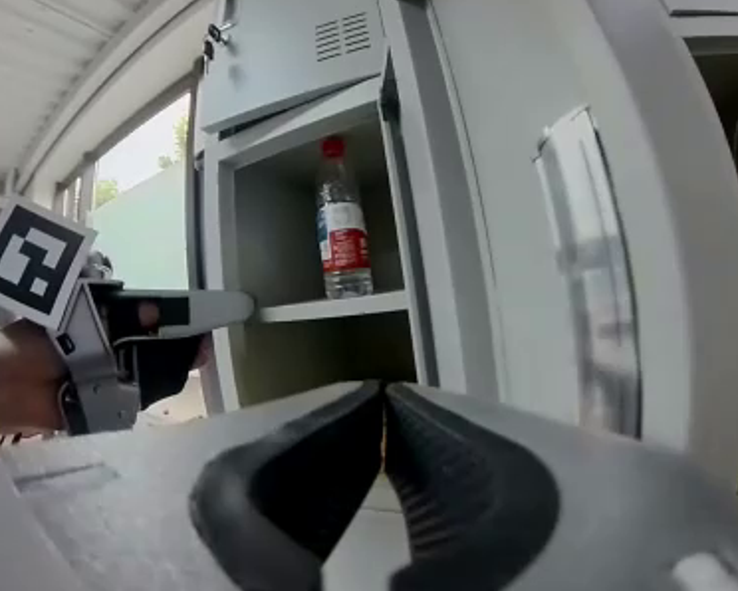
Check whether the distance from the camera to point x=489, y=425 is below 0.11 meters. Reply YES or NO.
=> YES.
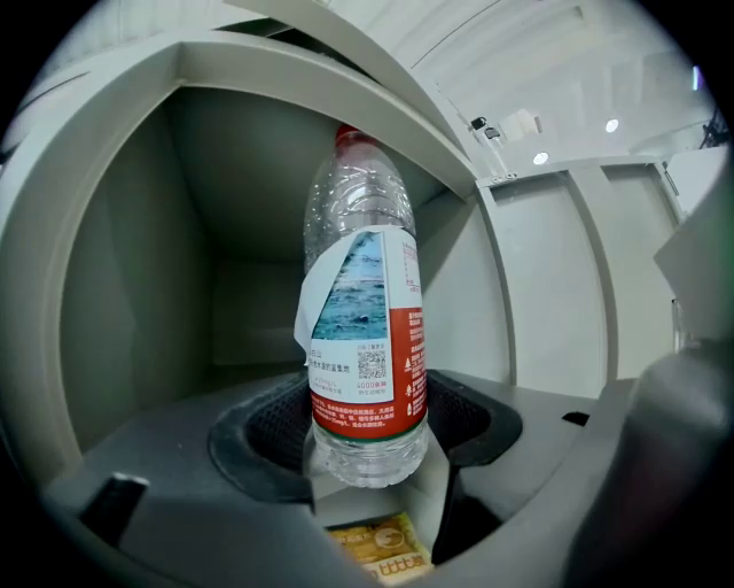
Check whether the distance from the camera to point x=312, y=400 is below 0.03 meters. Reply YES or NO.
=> NO.
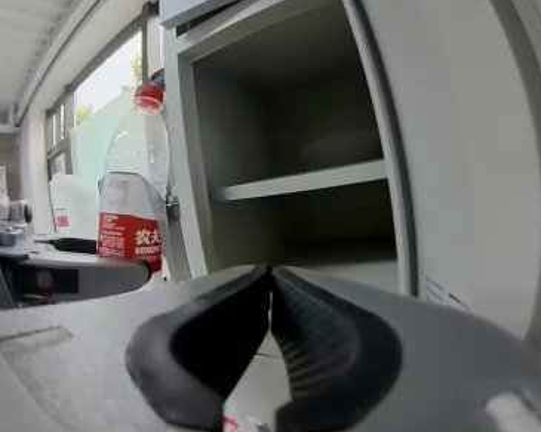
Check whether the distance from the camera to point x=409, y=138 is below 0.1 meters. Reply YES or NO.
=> NO.
